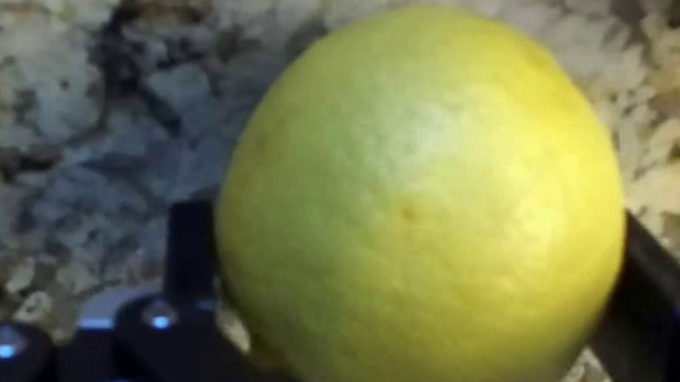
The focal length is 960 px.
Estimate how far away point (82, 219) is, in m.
0.181
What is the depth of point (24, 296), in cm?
18.9
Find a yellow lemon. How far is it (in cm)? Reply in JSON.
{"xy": [418, 215], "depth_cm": 12.6}
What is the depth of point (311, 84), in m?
0.139
